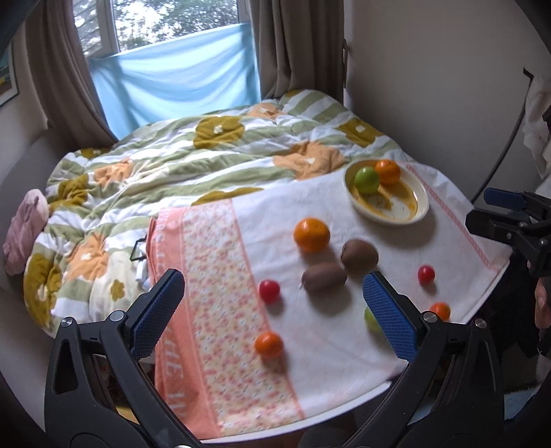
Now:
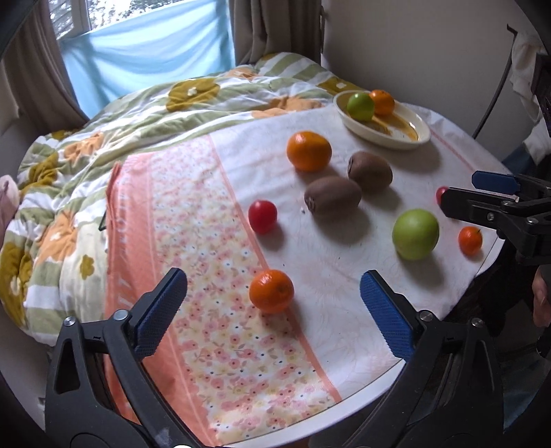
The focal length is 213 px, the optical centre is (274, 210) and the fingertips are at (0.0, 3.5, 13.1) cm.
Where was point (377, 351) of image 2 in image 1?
[336, 390]
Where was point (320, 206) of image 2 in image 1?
[311, 289]
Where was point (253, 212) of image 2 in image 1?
[262, 288]
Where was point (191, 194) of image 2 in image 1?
[216, 263]
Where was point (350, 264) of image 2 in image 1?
[327, 330]
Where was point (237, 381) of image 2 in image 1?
[240, 397]
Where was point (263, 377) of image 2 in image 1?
[257, 396]
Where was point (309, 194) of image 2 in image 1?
[304, 278]
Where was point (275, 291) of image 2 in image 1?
[271, 345]
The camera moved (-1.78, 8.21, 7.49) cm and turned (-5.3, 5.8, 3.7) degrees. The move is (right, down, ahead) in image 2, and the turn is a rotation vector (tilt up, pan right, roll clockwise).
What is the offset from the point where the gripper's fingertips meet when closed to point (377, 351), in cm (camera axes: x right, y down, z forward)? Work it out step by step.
Match in image 1: (336, 390)
Lens distortion: too large to triangulate
Depth by eye ≈ 13.9 cm
Right of the camera ≈ 9.0 cm
Down from the camera ≈ 12.3 cm
Offset = (right, down, depth) - fingertips = (9.0, 12.3, 13.9) - (0.0, 3.5, 13.1) = (9.0, 8.8, 0.8) cm
Would the fingertips close on that exact spot? no
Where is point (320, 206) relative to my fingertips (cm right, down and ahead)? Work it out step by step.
Match in image 1: (311, 289)
Lens distortion: too large to triangulate
Depth by eye ≈ 20.5 cm
Right of the camera = (x - centre x) · depth / focal length = (320 - 274) · 20.5 / 213 = 4.4 cm
Down from the camera = (y - centre y) · depth / focal length = (206 - 210) · 20.5 / 213 = -0.4 cm
Offset = (right, down, depth) - fingertips = (4.4, -0.4, 20.5) - (0.0, 3.5, 13.1) = (4.4, -3.9, 7.4) cm
Would the fingertips close on that exact spot? no
